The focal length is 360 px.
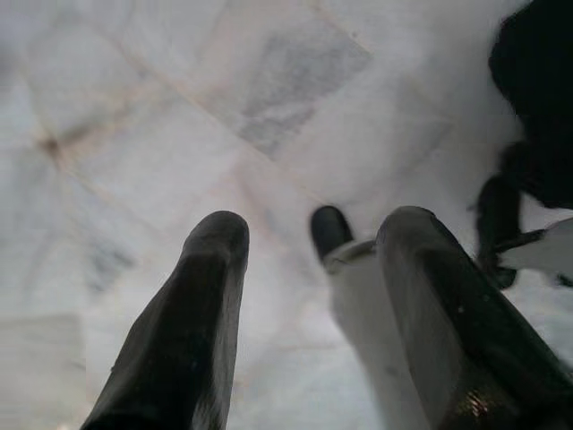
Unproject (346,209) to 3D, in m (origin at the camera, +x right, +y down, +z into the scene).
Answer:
(0.101, -0.013, 0.619)

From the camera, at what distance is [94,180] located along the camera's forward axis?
63.4cm

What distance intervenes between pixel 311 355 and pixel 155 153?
1.473 ft

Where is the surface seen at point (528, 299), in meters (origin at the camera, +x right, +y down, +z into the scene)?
(0.418, 0.143, 0.622)

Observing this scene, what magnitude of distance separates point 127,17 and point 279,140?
0.332 meters

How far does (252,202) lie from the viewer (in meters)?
0.626

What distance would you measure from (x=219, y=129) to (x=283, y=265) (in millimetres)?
259

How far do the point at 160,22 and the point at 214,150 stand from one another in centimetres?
23.3

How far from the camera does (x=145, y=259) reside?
2.112 ft

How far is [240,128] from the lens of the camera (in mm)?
615

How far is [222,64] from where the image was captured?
1.988 feet

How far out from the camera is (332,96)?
1.979 ft

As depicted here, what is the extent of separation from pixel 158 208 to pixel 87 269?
17.6 cm

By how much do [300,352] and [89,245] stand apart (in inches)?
16.74

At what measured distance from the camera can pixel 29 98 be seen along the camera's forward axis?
0.626 m

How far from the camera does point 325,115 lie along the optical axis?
23.88 inches

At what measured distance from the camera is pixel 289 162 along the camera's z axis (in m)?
0.616

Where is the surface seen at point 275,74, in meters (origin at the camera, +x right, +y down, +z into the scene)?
(-0.021, -0.238, 0.604)
